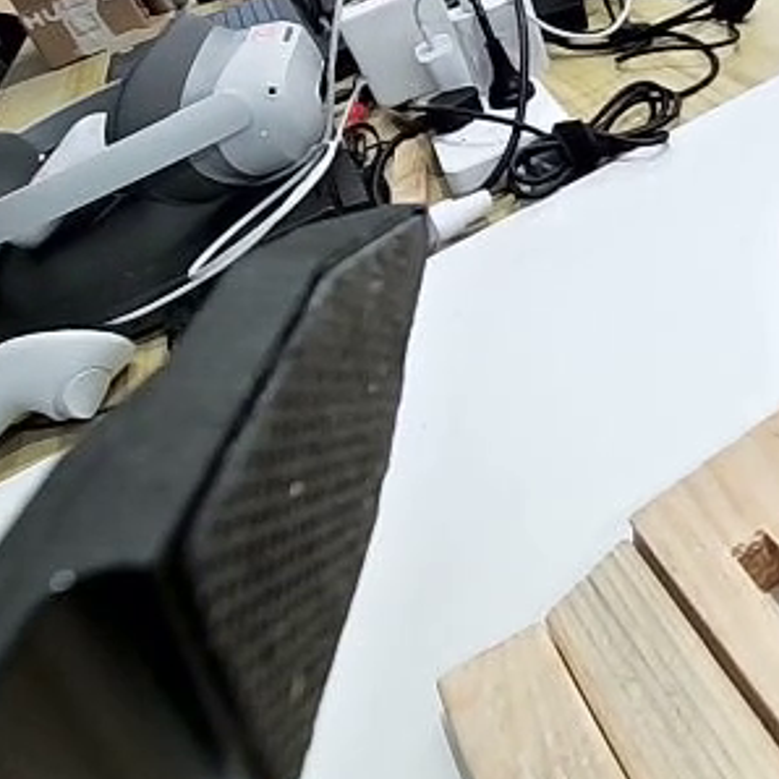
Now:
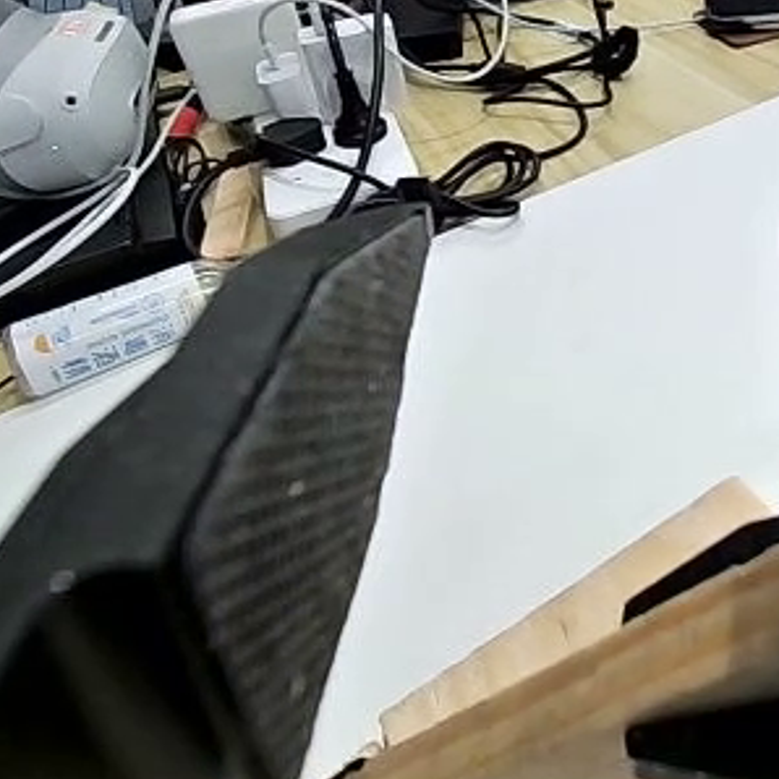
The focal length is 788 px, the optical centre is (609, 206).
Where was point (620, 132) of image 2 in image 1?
[751, 64]
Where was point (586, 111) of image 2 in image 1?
[716, 51]
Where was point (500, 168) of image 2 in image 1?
[643, 108]
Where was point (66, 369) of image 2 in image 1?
hidden
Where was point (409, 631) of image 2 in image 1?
[633, 476]
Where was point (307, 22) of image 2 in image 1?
[454, 3]
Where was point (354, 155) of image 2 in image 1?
[511, 113]
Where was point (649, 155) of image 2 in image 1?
out of view
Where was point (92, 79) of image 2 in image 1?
[286, 72]
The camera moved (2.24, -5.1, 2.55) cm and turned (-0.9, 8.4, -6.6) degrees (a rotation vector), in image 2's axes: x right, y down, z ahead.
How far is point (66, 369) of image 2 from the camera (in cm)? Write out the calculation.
Same point in image 1: hidden, so can't triangulate
Estimated depth ≈ 36.9 cm
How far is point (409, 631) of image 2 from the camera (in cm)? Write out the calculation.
Same point in image 1: (633, 476)
Lens distortion: small
With the camera's turn undone = (633, 476) rotated by (0.9, -8.4, 6.6) degrees = (487, 459)
Shift in y = 459 - 631 = -172 px
Pixels from centre = 459 - 206 = 253 px
Depth = (focal length · move down - pixels from centre · move ahead) / shift = (788 · (-5.1) - 253 · 2.55) / (-172) = (-4018.8 - 645.15) / (-172) = -4663.95 / (-172) = 27.1 cm
